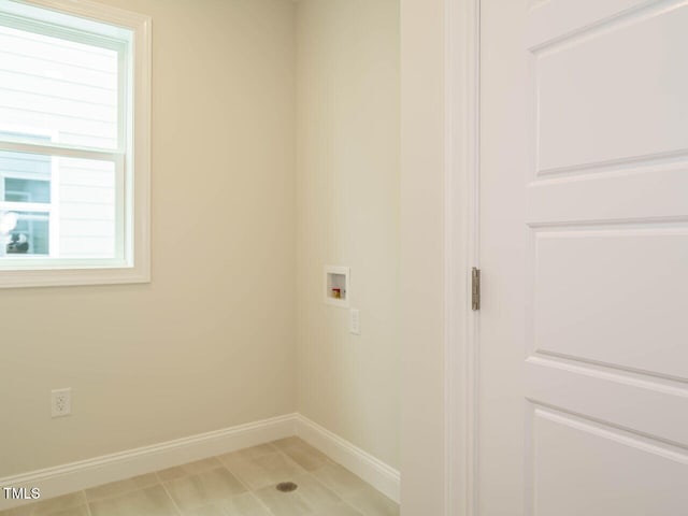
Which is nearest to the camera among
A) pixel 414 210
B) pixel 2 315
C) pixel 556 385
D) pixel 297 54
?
pixel 556 385

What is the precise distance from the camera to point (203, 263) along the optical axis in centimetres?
262

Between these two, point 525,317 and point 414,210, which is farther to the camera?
point 414,210

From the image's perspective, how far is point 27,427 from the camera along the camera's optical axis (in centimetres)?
215

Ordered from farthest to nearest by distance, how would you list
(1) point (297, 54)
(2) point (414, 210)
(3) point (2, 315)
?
1. (1) point (297, 54)
2. (3) point (2, 315)
3. (2) point (414, 210)

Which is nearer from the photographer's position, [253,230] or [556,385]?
[556,385]

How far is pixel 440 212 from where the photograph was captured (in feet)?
4.91

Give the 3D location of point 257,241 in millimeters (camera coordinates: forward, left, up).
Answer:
(2814, 538, 104)

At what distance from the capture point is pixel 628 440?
1.07 m

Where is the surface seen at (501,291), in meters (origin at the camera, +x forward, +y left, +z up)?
(1.35, -0.47, -0.10)

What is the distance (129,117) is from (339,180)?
117cm

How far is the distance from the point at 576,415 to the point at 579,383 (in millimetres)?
88

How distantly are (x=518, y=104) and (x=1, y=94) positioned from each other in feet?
7.80

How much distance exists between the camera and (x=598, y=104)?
112 cm

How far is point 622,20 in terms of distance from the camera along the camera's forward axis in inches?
42.3

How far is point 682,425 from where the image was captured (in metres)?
0.97

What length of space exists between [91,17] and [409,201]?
1.91 m

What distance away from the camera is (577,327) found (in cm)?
117

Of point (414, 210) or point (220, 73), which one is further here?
point (220, 73)

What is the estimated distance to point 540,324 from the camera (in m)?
1.25

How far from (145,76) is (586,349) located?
242cm

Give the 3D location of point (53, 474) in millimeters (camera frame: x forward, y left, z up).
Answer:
(2186, 1404, -1046)

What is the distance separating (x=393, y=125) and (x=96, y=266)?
171 cm
